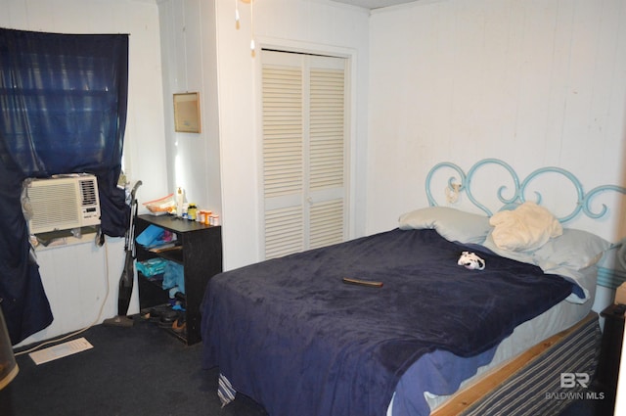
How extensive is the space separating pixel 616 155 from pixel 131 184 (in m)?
3.45

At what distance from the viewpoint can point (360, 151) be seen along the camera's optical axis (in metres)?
4.38

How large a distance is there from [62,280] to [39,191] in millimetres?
708

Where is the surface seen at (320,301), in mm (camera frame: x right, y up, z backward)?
(37, -480, -2473)

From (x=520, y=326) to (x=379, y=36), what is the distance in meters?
2.77

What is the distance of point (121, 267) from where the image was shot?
12.9 ft

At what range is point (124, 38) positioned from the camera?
366cm

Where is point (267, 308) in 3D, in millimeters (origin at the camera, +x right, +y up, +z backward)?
(-231, -511, -2457)

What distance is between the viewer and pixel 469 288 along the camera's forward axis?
2.62 metres

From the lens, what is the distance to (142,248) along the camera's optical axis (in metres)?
3.89

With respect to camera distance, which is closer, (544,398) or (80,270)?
(544,398)

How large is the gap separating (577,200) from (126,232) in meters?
3.28

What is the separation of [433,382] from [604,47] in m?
2.32

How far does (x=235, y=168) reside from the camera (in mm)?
3543

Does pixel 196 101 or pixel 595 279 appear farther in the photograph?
pixel 196 101

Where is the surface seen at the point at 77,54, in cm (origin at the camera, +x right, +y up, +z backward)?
(-168, 109, -345)

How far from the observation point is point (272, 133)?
3.75 m

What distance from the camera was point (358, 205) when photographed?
4.45m

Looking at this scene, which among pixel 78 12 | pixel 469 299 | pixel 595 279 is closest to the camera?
pixel 469 299

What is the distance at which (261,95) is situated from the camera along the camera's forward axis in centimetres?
362

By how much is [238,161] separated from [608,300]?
105 inches

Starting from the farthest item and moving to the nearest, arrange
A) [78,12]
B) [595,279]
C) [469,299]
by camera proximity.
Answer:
[78,12] → [595,279] → [469,299]
